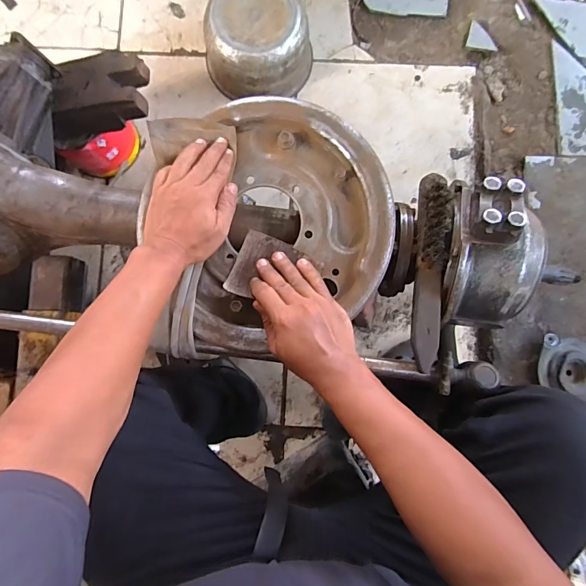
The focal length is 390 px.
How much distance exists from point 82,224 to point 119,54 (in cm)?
33.5

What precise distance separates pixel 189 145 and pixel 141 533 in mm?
414

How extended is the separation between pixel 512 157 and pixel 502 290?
542mm

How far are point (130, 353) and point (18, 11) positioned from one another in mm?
982

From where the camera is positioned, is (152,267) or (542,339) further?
(542,339)

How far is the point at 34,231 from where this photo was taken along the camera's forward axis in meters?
0.51

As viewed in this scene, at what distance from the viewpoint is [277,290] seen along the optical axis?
16.65 inches

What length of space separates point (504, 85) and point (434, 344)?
0.73 metres

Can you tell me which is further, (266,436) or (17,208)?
(266,436)

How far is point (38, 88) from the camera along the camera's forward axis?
0.58m

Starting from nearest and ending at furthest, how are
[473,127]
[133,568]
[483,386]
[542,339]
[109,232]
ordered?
1. [133,568]
2. [483,386]
3. [109,232]
4. [542,339]
5. [473,127]

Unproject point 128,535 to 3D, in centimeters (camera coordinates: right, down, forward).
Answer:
(-15.5, 22.7, 36.3)

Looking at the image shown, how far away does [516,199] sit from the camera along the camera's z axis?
1.387 ft

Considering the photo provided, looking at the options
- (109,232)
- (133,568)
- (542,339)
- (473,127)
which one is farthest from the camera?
(473,127)

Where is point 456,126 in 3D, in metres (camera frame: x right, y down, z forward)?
(0.356, -0.363, 0.841)

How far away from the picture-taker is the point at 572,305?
79.3 cm

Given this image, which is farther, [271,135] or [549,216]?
[549,216]

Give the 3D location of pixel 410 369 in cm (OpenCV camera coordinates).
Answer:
(14.0, 9.1, 46.2)

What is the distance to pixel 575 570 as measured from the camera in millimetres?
693

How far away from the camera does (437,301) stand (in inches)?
17.85

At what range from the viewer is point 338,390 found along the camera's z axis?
37.7 cm

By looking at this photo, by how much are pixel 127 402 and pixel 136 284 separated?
11.1 centimetres

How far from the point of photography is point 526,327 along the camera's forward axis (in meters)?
0.77
